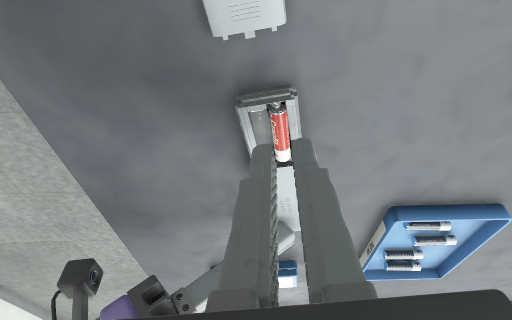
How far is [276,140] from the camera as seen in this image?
0.634ft

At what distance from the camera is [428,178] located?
0.254m

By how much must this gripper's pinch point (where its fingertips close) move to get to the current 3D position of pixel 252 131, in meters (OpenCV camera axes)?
(-0.018, -0.015, 0.024)

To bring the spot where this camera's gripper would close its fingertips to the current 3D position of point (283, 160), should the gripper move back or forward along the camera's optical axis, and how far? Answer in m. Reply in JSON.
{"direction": "forward", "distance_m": 0.038}

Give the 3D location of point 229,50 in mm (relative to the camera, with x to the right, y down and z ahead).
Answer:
(-15, -60, 164)

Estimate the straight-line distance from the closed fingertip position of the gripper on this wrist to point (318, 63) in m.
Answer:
0.056

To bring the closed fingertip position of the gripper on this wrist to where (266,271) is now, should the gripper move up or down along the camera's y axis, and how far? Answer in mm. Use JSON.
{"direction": "down", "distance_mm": 34}

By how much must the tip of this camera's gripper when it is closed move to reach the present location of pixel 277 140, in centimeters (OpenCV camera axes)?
(-0.2, -1.0, 2.5)

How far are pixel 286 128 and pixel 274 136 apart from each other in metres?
0.010

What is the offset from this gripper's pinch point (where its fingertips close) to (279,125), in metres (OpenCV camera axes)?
(-0.001, -0.018, 0.015)

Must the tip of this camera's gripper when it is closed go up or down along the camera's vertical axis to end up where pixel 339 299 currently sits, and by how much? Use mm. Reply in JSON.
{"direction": "down", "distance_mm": 35}

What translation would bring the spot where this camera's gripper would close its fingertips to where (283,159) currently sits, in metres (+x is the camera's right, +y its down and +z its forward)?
(0.003, 0.003, 0.038)

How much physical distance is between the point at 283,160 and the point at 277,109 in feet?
0.137

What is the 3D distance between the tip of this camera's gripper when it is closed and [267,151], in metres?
0.016

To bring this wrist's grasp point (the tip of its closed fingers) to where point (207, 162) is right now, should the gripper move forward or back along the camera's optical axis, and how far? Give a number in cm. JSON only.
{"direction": "forward", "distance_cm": 6.5}

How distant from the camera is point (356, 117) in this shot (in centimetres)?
20.2

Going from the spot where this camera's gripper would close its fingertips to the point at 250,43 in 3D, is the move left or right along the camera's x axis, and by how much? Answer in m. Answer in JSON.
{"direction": "left", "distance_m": 0.018}

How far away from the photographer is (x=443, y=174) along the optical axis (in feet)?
0.821

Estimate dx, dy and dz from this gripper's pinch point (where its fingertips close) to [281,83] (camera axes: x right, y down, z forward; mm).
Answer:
(0, -43, 13)
